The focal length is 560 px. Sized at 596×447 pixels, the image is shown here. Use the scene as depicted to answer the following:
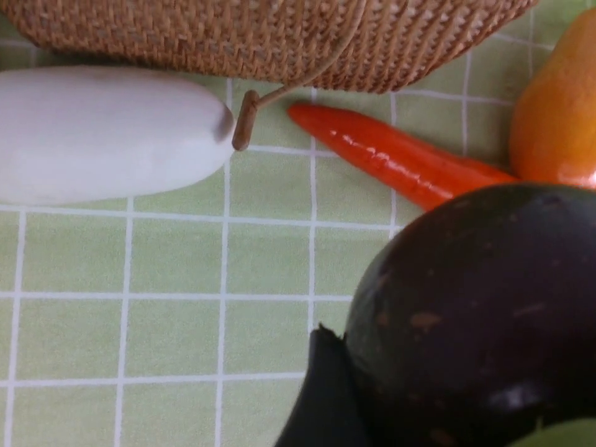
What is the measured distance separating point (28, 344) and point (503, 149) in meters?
0.281

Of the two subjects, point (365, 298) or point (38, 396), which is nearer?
point (365, 298)

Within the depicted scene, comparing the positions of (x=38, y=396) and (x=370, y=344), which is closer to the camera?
(x=370, y=344)

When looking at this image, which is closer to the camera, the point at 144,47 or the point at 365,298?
the point at 365,298

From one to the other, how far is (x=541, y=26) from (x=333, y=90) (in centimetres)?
15.1

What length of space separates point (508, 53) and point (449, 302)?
1.033 feet

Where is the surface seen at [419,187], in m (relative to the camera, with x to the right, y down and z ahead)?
(0.064, -0.019, 0.300)

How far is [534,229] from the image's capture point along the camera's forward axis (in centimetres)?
8.3

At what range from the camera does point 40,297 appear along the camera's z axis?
0.838 feet

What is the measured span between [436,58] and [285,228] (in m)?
0.111

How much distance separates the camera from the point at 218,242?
0.285 meters

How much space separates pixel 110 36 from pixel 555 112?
8.96 inches

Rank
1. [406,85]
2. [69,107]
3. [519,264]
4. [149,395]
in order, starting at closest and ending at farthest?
[519,264]
[69,107]
[149,395]
[406,85]

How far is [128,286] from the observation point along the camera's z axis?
269 millimetres

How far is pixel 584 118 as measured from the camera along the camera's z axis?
0.301 metres

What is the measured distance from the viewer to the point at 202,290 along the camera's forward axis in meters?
0.280

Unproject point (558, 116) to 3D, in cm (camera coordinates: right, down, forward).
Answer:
(13.7, -5.6, 30.5)

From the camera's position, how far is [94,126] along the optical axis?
0.751ft

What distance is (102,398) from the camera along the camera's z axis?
259mm

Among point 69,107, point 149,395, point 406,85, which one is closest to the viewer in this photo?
point 69,107

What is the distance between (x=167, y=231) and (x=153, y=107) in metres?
0.066

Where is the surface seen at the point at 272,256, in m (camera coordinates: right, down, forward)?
(-0.014, 0.017, 0.293)

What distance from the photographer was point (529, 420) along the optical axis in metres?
0.074
